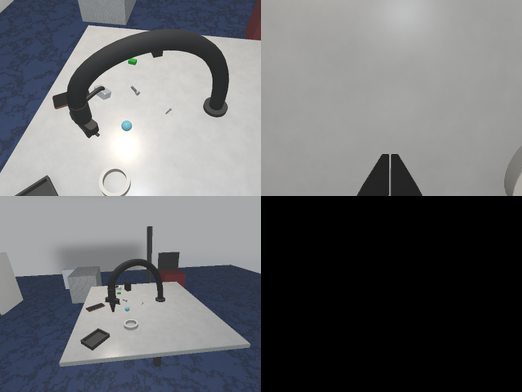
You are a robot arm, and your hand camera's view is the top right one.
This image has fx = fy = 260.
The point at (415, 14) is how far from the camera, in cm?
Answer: About 18.5 centimetres.
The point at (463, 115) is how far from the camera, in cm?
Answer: About 20.8 centimetres.
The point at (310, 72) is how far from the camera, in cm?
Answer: About 19.7 centimetres.
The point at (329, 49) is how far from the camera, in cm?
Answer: About 19.2 centimetres.
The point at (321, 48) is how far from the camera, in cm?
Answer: About 19.2 centimetres.
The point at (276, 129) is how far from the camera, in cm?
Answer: About 21.2 centimetres.
